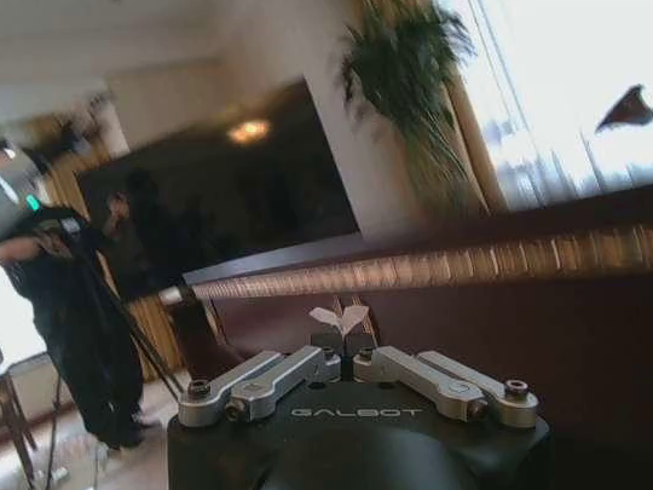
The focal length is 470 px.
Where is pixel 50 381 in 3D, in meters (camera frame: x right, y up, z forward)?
(-2.281, -1.130, 3.868)

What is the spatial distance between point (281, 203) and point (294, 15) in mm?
1268

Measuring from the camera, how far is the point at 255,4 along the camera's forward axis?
2.97 meters

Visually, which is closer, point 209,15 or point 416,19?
point 416,19

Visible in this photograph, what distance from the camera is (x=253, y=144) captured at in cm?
284.1

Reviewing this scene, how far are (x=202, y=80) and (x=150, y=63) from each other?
0.43m

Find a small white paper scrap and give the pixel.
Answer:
[352, 317]

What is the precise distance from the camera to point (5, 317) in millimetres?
3752

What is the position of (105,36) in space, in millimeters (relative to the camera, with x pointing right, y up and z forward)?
(-1501, 1417, 3134)

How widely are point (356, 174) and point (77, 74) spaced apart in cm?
196.3

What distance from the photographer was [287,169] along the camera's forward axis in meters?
2.84

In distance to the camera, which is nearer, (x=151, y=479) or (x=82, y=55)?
(x=151, y=479)

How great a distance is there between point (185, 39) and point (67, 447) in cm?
286.2

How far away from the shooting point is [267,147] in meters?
2.83

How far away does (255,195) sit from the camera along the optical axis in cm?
287.8

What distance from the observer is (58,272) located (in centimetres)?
228.5

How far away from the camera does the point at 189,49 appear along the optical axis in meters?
3.43
